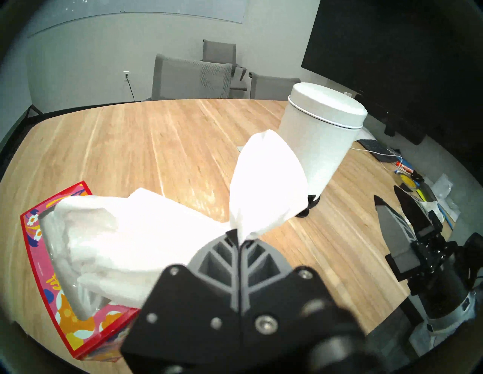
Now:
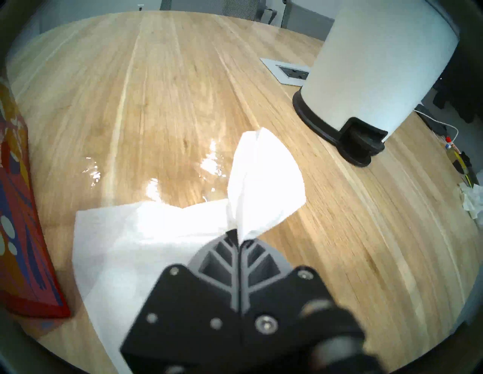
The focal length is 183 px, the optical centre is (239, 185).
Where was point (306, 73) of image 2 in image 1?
hidden
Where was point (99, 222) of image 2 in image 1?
hidden
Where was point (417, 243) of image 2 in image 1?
[343, 257]
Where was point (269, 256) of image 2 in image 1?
on the gripper
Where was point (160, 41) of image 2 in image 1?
[169, 146]
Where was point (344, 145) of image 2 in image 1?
hidden
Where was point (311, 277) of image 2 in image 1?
on the gripper
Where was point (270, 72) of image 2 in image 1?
hidden
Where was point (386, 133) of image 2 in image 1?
[314, 196]
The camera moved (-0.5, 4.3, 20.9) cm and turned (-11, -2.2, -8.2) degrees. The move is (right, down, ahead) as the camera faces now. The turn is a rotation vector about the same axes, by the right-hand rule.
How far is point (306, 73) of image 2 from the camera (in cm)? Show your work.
Match in image 1: hidden, so can't triangulate
Depth by eye ≈ 41.7 cm
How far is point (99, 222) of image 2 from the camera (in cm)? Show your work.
Match in image 1: hidden, so can't triangulate
Depth by eye ≈ 12.9 cm
